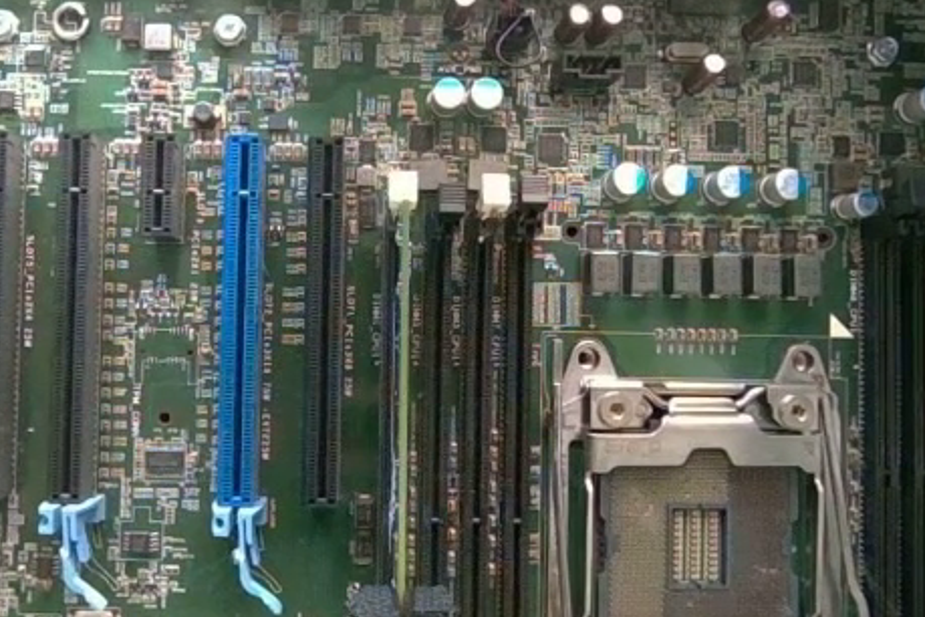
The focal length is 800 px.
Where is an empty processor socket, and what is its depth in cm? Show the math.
Position in the image: (704, 529)
Opposite edges: (583, 539), (849, 546)
Span in pixels = √((849 - 583)² + (546 - 539)²) = 266 px
Actual span ≈ 7.0 cm
Distance = focal length · actual span / span in pixels = 800 · 7.0 / 266 = 21.1 cm
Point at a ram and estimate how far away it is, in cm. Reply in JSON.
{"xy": [402, 406], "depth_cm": 20.0}
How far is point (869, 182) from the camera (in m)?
0.210
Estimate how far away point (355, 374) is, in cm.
20.5
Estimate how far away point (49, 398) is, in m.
0.202
